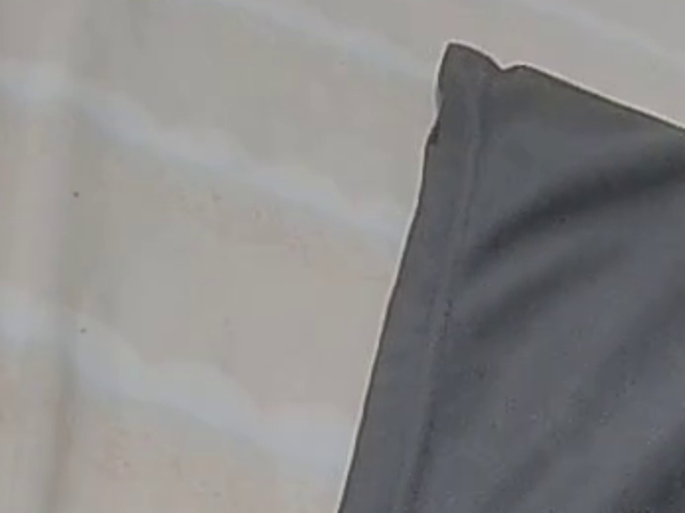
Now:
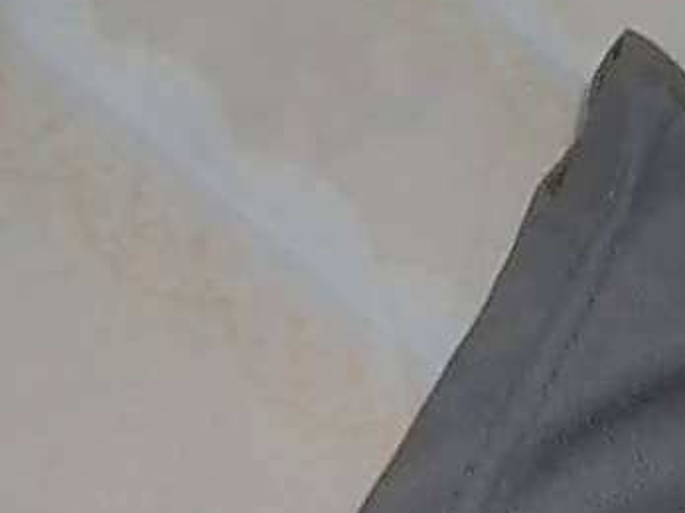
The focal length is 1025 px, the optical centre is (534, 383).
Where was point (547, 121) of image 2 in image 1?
[418, 107]
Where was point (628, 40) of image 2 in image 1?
[452, 50]
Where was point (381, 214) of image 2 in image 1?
[346, 176]
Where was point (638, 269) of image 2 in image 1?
[496, 166]
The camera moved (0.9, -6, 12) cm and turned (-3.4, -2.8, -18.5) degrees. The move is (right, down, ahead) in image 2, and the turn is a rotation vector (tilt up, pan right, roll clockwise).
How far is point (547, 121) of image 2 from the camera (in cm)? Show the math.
Match in image 1: (418, 107)
Lens distortion: small
With the camera's turn undone = (418, 107) rotated by (3.4, 2.8, 18.5) degrees = (571, 27)
Parallax in y = 27 − 121 = -94 px
Pixels from centre = 27 − 383 = -356 px
Depth = (focal length × move down − pixels from centre × move ahead) ÷ parallax = (1025 × (-6) − (-356) × 12) ÷ (-94) = (-6150 − (-4272)) ÷ (-94) = -1878 ÷ (-94) = 20.0 cm
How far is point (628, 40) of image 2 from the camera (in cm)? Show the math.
Match in image 1: (452, 50)
Lens distortion: too large to triangulate
Depth by eye ≈ 20.6 cm
